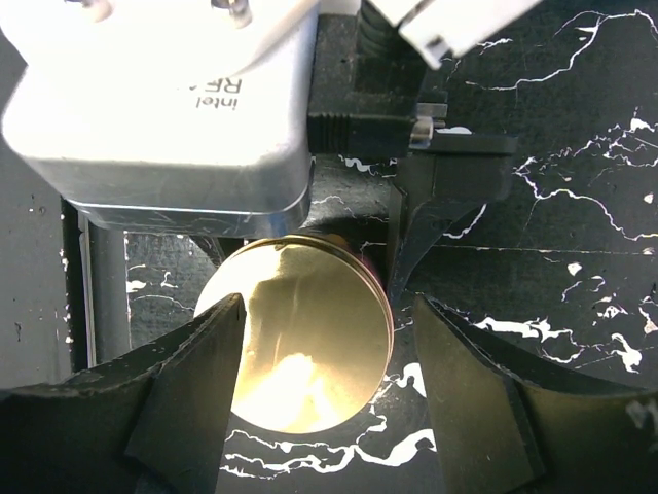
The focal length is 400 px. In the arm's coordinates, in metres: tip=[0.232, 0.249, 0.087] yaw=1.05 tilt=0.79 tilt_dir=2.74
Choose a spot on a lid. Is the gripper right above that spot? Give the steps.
Lid: pixel (307, 350)
Spot straight below the gripper: (331, 298)
Gap right in the image ~ -0.010 m
Gap up in the image ~ -0.022 m
Image right, in the arm's axes = (cos(yaw), sin(yaw)) = (cos(1.05), sin(1.05)) = (0.498, 0.867)
Image up, in the arm's axes = (-sin(yaw), cos(yaw)) = (-0.867, 0.498)
Move = gap right * image right + gap up * image up = -0.010 * (0.498, 0.867) + (-0.022) * (-0.867, 0.498) = (0.014, -0.020) m
Goal = tip + move = (0.232, 0.249) + (0.014, -0.020) = (0.246, 0.229) m
Distance to move = sqrt(0.014**2 + (-0.020)**2) = 0.024 m
Lined up (within 0.02 m)? 0.024 >= 0.02, so no
